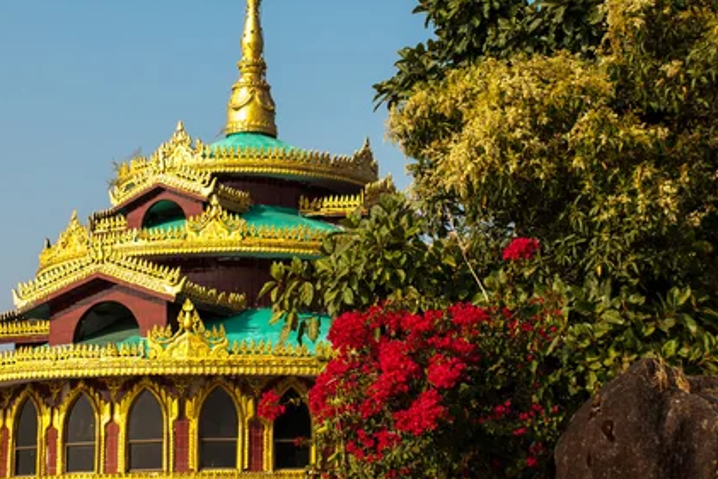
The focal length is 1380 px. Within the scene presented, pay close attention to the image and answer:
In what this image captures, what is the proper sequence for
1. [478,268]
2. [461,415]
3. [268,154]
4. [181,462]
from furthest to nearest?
[268,154] → [181,462] → [478,268] → [461,415]

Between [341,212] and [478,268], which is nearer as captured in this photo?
[478,268]

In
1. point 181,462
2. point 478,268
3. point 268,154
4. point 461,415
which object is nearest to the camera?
point 461,415

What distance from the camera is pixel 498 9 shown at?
24.1 m

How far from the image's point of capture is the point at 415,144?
22689 mm

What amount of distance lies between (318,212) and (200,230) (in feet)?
12.1

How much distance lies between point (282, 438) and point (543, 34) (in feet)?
34.1

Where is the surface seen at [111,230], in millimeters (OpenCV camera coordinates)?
(-6089, -209, 33972)

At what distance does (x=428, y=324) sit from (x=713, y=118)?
18.6 feet

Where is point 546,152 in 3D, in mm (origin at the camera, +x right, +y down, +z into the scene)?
(2707, -1256, 20029)

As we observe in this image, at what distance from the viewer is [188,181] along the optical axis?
32.7 meters

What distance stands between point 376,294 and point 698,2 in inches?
251

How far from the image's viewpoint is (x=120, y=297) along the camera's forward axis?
30.4 metres

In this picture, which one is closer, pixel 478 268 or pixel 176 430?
pixel 478 268

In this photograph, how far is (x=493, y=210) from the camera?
2095 cm

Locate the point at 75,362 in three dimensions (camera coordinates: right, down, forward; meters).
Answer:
(-5.85, 2.54, 28.52)

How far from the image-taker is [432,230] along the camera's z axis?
22078mm

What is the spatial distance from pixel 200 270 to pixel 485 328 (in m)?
14.2

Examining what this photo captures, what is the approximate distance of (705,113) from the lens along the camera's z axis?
2024 centimetres

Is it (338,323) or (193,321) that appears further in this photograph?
(193,321)

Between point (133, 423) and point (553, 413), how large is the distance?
509 inches

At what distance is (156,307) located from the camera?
2988 cm

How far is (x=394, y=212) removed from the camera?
2086cm
